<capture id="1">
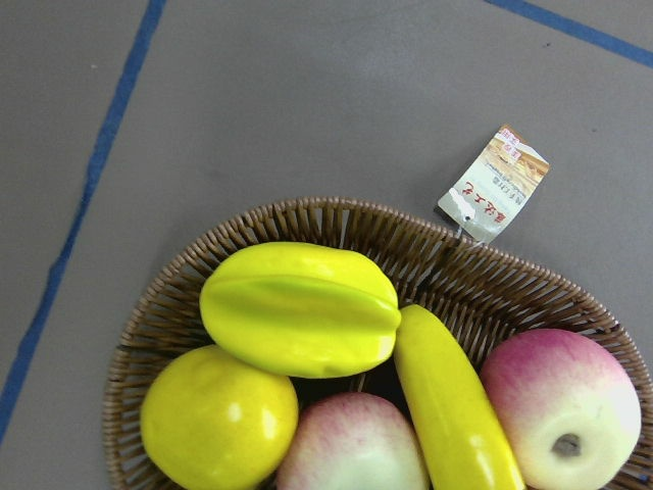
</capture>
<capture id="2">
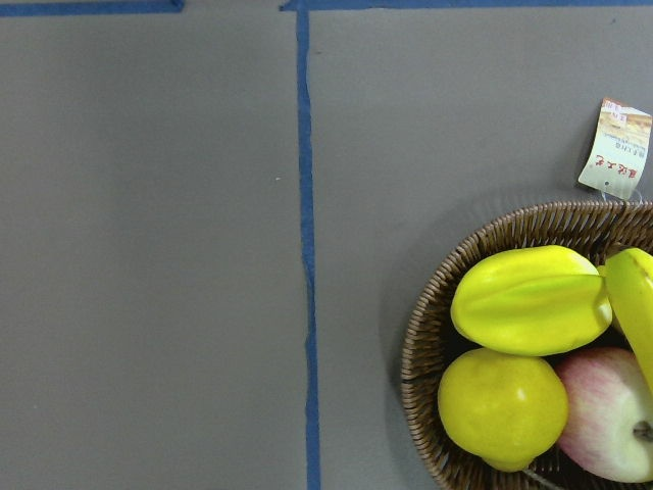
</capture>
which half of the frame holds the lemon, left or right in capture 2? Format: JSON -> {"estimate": "right"}
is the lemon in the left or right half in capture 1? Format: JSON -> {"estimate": "left"}
